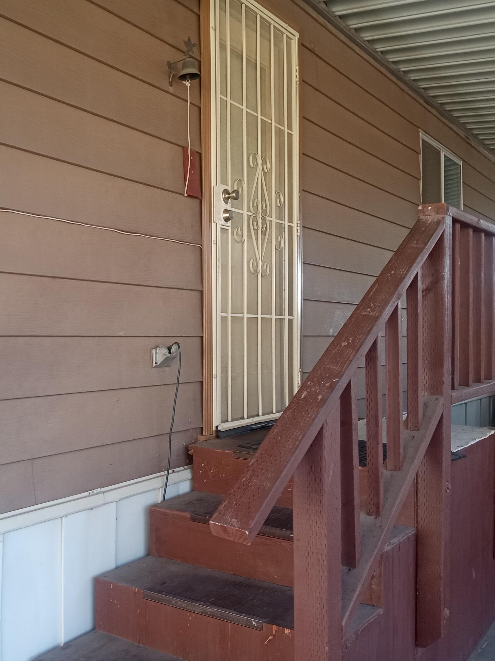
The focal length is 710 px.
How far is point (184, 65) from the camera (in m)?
2.896
